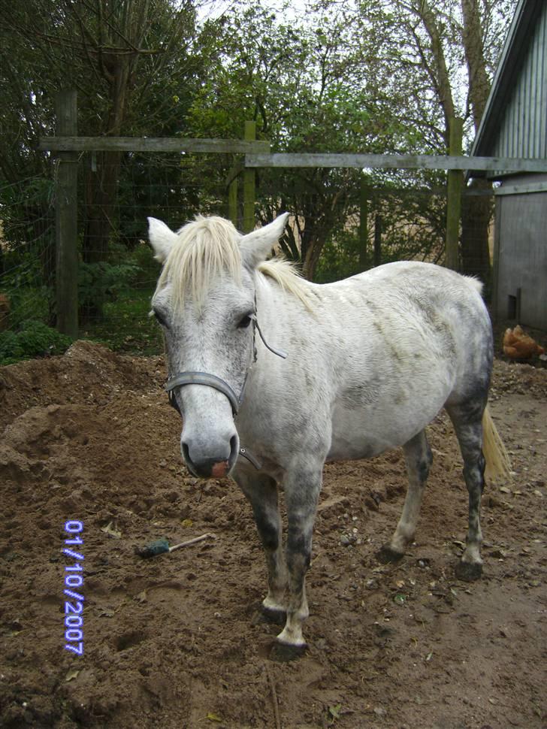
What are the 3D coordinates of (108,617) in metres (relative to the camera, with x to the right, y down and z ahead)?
(-0.79, 1.21, 2.98)

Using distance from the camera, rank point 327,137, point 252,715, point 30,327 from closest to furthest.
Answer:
1. point 252,715
2. point 30,327
3. point 327,137

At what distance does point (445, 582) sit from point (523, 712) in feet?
3.29

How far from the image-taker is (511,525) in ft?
13.4

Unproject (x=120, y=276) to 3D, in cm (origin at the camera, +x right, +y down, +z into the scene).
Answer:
(-176, -101, 714)

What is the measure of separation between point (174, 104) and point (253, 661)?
9.71 meters

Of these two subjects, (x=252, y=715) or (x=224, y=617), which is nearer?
(x=252, y=715)

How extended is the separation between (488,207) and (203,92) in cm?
531

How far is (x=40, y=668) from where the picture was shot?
2.56m

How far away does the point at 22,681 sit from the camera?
2.46m

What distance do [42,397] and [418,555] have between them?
3247mm

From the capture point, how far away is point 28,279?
7.11m

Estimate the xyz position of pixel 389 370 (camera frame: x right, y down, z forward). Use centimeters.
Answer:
(57, 3, 305)

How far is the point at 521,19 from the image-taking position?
369 inches

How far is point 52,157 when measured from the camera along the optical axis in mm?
7523

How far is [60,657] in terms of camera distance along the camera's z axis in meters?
2.63

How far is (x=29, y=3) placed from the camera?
22.9 ft

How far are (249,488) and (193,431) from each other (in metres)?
1.04

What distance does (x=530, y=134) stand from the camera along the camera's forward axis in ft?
31.7

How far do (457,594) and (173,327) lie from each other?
229 cm

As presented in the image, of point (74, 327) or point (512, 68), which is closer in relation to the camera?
point (74, 327)

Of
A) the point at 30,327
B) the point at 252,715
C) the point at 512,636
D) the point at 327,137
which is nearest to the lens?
the point at 252,715
